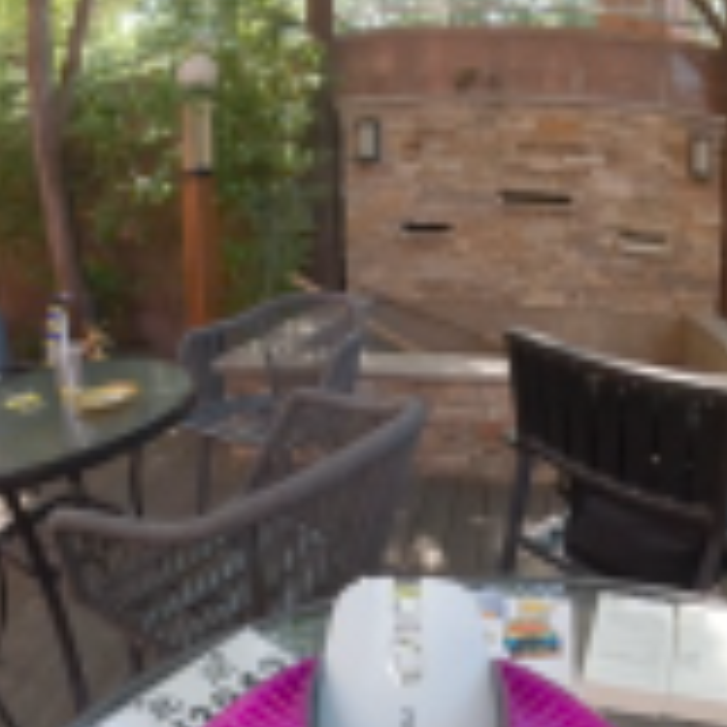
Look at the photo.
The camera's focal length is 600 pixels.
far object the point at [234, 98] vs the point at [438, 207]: the point at [438, 207]
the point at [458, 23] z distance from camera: 3.74 m
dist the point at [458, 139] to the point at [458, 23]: 0.95 m
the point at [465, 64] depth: 3.78 m
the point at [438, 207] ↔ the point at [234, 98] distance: 1.54 m
